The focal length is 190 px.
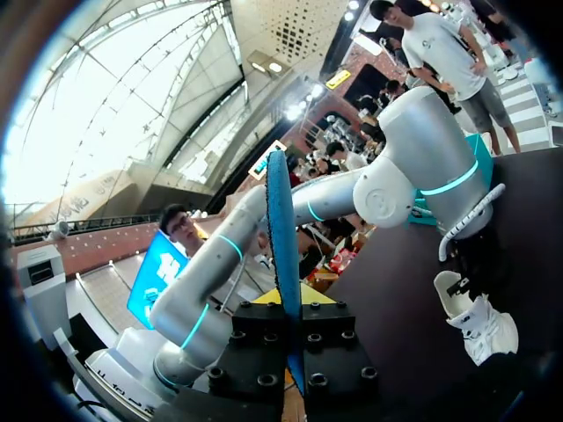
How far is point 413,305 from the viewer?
1.361 ft

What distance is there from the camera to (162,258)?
1.12 meters

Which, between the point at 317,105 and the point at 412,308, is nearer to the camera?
the point at 412,308

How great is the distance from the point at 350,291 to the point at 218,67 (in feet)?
20.50

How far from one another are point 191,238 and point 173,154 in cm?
541.6

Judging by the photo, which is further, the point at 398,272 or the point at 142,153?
the point at 142,153

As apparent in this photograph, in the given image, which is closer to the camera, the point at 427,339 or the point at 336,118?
the point at 427,339

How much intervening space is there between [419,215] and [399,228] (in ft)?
0.52

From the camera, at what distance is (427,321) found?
13.02 inches

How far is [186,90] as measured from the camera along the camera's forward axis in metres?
3.59

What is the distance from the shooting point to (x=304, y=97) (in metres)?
5.79

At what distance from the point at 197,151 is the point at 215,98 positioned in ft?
6.59

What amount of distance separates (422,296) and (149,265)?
1.69 metres

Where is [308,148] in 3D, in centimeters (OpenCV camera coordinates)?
(52.5, -255.7, 662.0)

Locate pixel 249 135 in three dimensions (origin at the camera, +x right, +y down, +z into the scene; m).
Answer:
(-1.783, -3.196, 6.727)

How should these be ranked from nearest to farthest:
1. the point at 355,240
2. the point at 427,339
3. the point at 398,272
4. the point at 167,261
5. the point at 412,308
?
the point at 427,339
the point at 412,308
the point at 398,272
the point at 167,261
the point at 355,240

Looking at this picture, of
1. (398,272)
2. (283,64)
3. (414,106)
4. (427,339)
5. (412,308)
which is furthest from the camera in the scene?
(283,64)

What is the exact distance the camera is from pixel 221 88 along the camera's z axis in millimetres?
4670

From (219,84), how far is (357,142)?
4.67m

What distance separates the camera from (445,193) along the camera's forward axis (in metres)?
0.16

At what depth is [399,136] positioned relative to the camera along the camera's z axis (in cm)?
16.7

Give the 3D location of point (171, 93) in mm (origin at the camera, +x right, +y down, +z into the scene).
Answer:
(-3247, -3234, 3257)

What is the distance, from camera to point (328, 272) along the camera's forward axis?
2.04 meters
